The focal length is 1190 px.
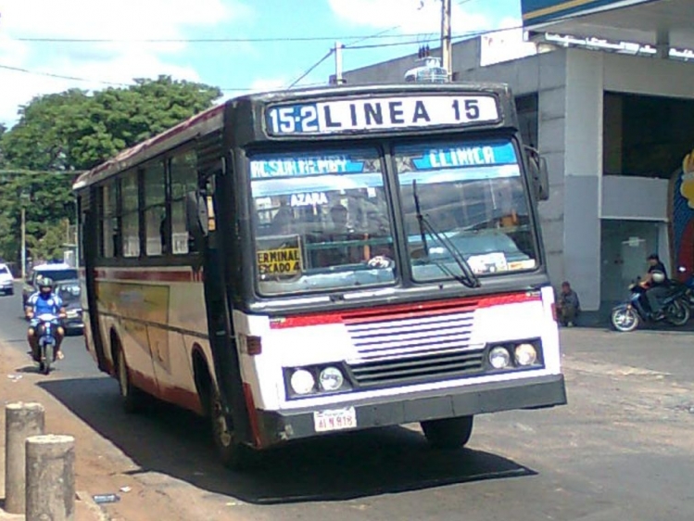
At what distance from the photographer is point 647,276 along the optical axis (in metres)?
26.1

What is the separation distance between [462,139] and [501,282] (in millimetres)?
1138

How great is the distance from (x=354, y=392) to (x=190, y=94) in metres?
53.3

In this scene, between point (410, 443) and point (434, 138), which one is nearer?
point (434, 138)

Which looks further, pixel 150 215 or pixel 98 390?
pixel 98 390

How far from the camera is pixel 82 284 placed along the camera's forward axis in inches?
654

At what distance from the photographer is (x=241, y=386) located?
29.3 feet

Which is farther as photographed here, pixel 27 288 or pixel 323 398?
pixel 27 288

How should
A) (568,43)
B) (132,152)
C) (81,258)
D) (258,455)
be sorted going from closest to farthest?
(258,455)
(132,152)
(81,258)
(568,43)

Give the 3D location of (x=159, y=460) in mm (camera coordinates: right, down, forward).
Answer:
(-1767, 1885, 11210)

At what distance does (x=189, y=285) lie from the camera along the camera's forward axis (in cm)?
1039

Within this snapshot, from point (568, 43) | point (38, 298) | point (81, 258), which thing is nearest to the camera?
point (81, 258)

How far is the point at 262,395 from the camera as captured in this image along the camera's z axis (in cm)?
840

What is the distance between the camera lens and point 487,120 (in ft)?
29.8

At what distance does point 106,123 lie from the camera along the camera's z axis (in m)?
58.5

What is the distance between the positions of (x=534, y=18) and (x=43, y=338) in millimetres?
14726

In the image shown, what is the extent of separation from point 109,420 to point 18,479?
5.71 meters

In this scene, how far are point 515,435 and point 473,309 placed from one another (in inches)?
129

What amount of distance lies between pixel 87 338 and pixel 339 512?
919cm

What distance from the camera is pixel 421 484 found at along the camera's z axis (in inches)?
364

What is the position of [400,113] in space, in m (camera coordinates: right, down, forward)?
(0.40, -1.10, 8.89)

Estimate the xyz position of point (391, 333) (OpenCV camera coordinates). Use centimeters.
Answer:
(32, 52, 852)

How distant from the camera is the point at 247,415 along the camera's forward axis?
880 centimetres
